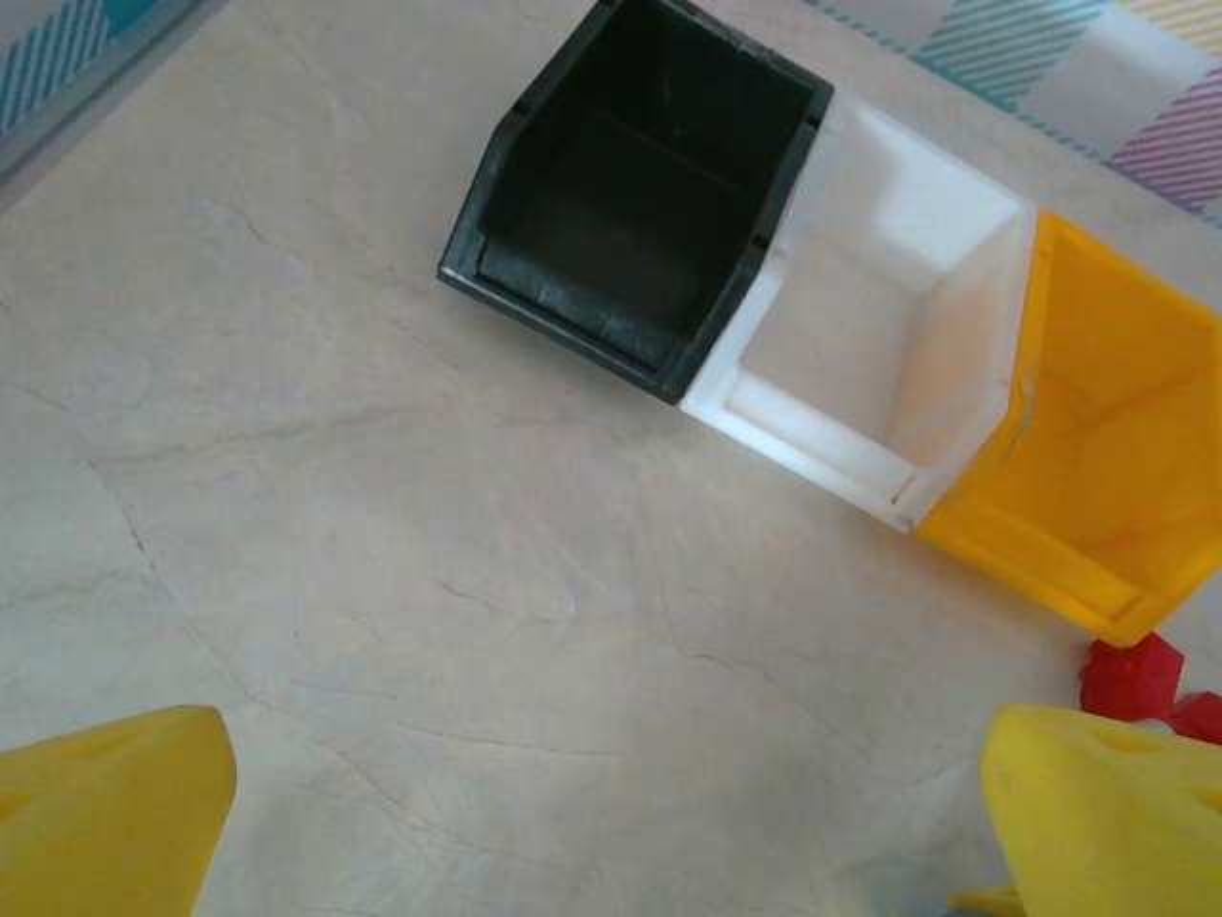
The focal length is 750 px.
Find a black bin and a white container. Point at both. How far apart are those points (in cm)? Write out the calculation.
Black bin: at (638, 172), depth ~ 41.7 cm
White container: at (860, 367), depth ~ 40.7 cm
Difference in the image plane ~ 16.3 cm
Depth difference = 41.7 - 40.7 = 1.0 cm
Distance = sqrt(difference in the image plane**2 + depth difference**2) = sqrt(16.3**2 + 1.0**2) = 16.3 cm
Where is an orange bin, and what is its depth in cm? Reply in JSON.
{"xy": [1089, 501], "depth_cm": 40.5}
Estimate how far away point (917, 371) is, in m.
0.397
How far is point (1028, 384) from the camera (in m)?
0.322
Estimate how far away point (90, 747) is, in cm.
7.8
